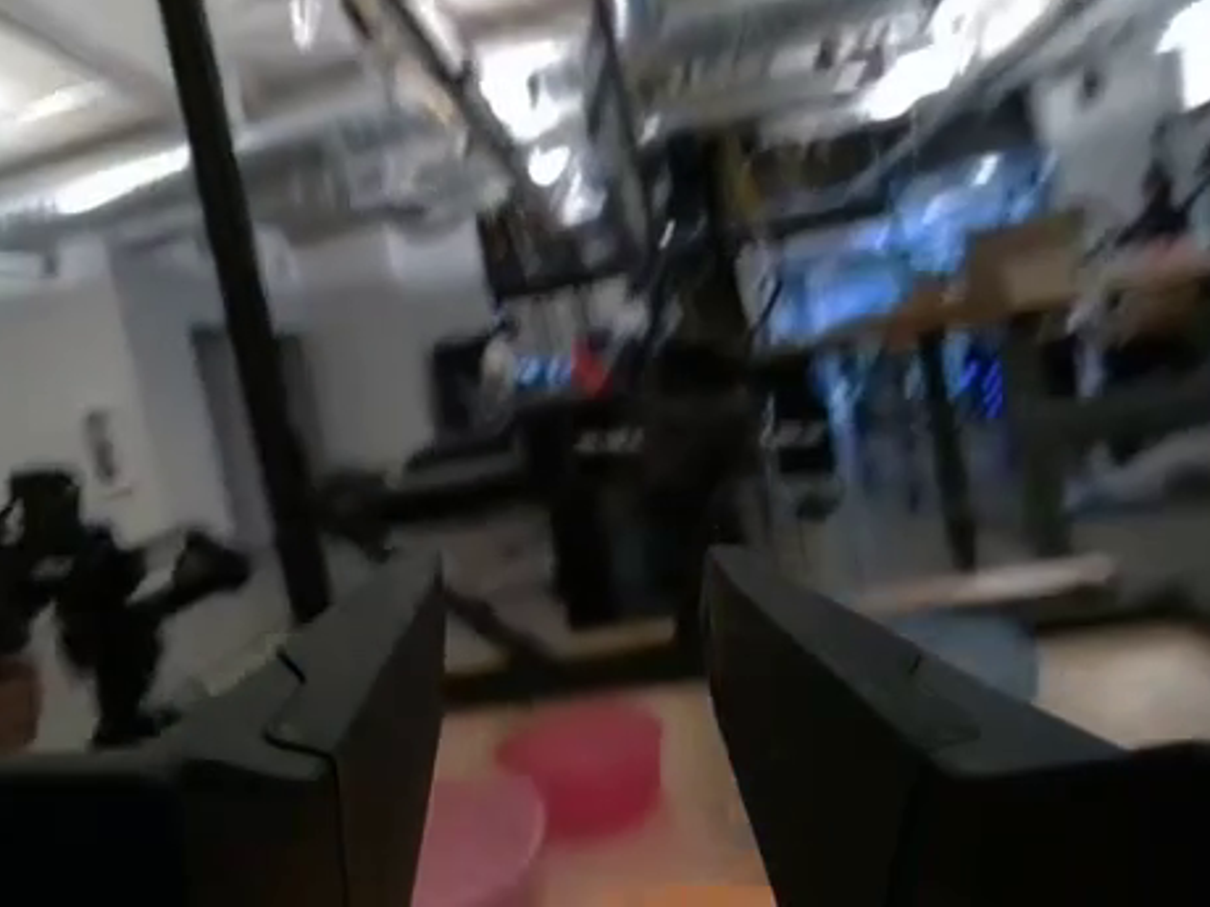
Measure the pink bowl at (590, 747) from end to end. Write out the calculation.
Actual size ≈ 10.6 cm
Edges: (511, 771), (658, 771)
Apparent size = 658 - 511 = 147 px
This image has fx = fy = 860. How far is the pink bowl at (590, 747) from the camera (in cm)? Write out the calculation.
Depth = focal length * actual size / apparent size = 860 * 10.6 / 147 = 62.0 cm
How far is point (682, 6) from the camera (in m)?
4.224
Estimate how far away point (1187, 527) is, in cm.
276.2
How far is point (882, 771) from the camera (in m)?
0.062
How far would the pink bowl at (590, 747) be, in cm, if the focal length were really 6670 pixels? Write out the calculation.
Depth = focal length * actual size / apparent size = 6670 * 10.6 / 147 = 481.0 cm
